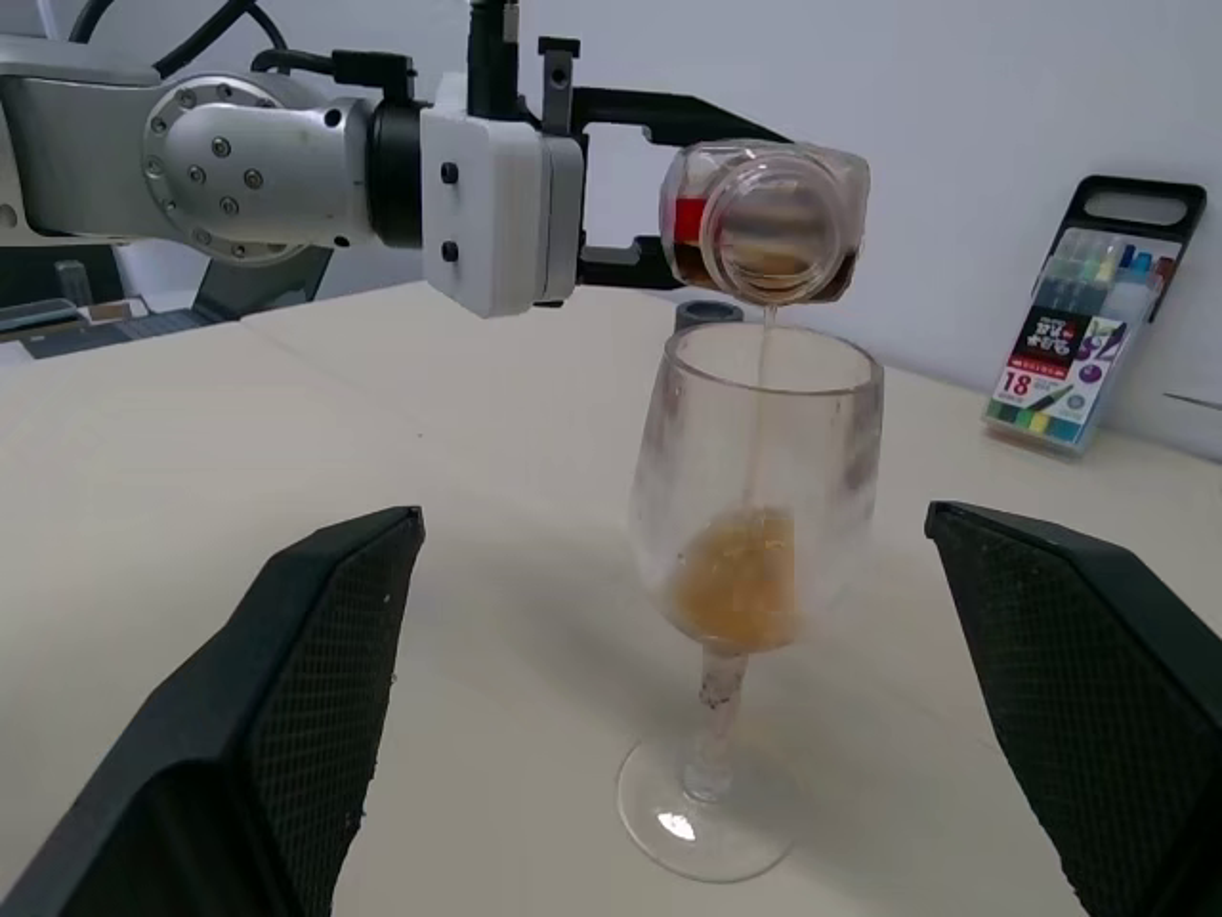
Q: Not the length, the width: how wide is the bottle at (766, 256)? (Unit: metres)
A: 0.054
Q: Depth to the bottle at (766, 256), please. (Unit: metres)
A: 0.198
